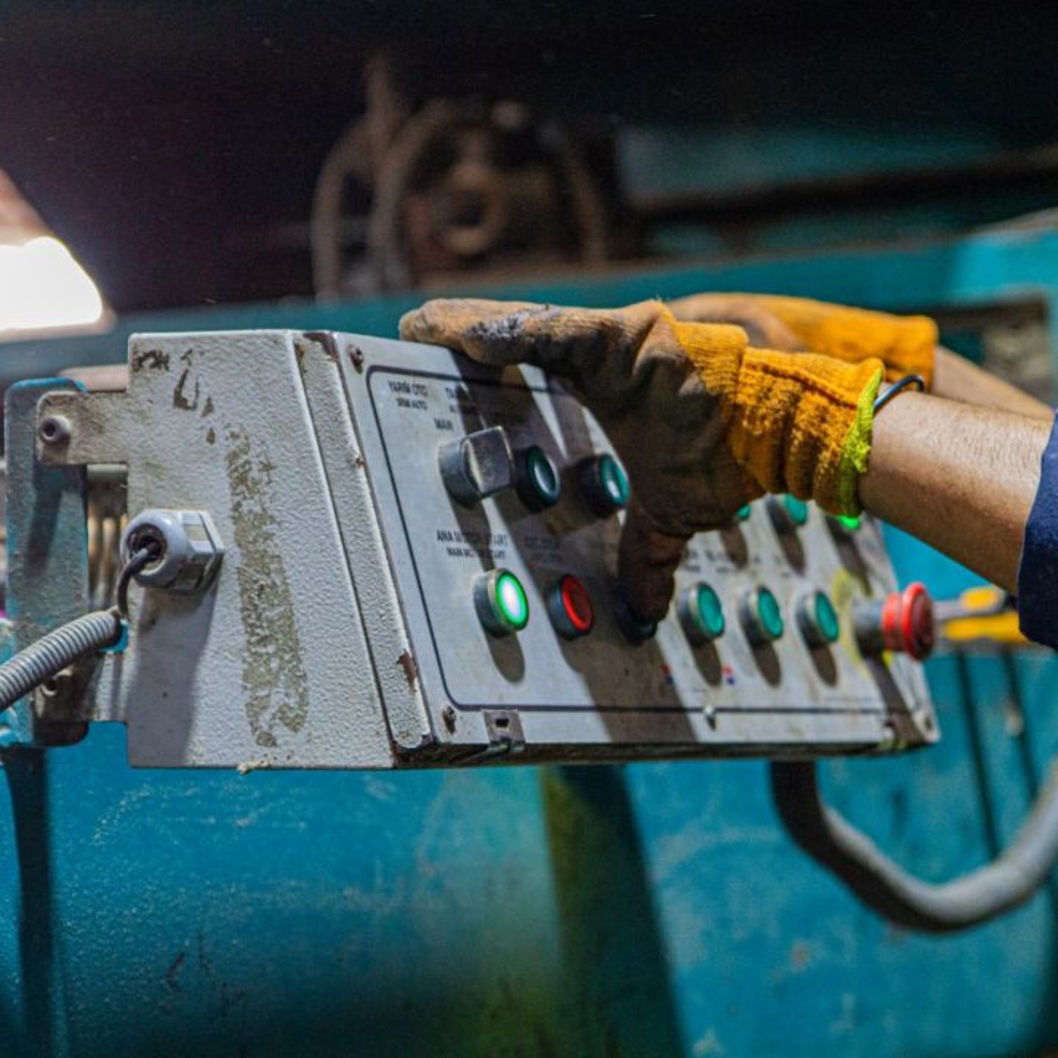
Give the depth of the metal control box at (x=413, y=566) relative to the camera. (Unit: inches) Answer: The camera is 40.5 in from the metal control box at (x=413, y=566).
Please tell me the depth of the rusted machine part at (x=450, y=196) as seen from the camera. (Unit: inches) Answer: 95.7 in or so.
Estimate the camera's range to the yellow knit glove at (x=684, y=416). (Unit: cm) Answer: I'd say 114.9 cm.
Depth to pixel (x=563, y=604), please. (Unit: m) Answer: Pixel (x=563, y=604) sits about 1.105 m away.
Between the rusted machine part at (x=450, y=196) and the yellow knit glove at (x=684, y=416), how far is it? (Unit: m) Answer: Around 1.320 m, point to point.
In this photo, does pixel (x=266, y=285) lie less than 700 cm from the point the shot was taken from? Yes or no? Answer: yes
